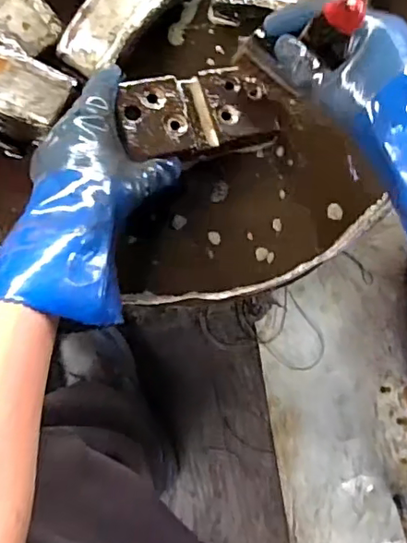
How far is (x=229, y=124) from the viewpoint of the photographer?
19.88 inches

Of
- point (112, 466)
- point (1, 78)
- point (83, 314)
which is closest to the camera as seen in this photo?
point (83, 314)

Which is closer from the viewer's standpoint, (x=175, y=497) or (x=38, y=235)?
(x=38, y=235)

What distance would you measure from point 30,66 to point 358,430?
65.4cm

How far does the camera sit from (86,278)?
40.5 cm

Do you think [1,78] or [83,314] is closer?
[83,314]

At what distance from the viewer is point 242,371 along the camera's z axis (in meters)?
0.847

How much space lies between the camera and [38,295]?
15.36 inches

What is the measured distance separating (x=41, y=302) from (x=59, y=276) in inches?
0.79

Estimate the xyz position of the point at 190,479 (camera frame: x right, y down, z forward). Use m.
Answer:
(-0.014, 0.290, 0.853)

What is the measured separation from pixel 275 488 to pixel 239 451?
70mm

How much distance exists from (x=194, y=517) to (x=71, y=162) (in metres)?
0.596

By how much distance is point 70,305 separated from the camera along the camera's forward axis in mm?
400

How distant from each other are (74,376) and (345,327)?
0.394 metres

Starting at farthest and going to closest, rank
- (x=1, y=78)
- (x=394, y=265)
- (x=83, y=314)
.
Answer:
(x=394, y=265)
(x=1, y=78)
(x=83, y=314)

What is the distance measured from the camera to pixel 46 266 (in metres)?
0.396

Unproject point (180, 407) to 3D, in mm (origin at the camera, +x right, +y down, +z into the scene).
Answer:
(-30, 192, 855)

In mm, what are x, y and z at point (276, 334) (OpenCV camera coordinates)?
(109, 90, 837)

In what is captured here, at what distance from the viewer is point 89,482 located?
43.6 centimetres

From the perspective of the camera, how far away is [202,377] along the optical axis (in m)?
0.852

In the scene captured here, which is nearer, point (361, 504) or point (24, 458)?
point (24, 458)

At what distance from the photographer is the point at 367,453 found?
0.828 meters

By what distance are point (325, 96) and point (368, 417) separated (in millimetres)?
591
